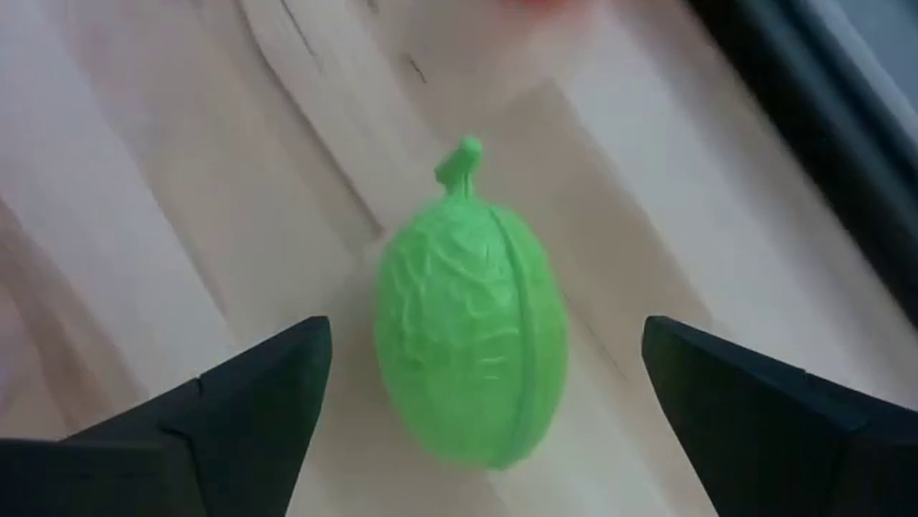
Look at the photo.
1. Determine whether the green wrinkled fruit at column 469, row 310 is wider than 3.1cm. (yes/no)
Yes.
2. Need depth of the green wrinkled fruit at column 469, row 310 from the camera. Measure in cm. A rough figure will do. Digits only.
11
